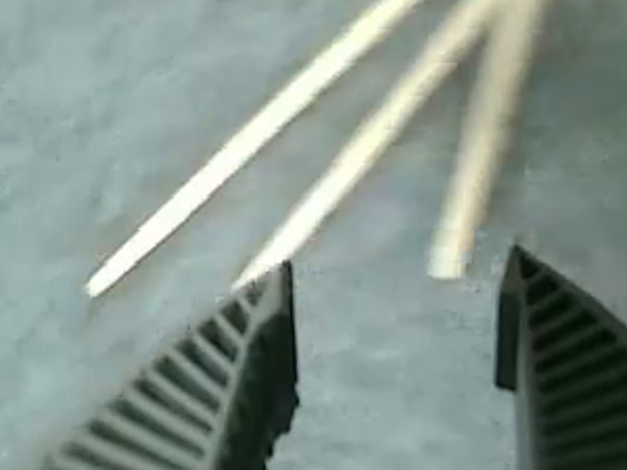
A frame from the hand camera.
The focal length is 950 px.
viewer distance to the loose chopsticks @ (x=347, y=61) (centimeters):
20.7
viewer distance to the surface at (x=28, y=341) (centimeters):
23.0
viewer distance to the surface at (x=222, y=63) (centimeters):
21.6
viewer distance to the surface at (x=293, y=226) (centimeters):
21.1
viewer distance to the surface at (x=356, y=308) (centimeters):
20.8
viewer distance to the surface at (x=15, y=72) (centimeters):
22.9
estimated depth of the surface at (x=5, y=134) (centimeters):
23.0
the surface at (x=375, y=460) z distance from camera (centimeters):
20.6
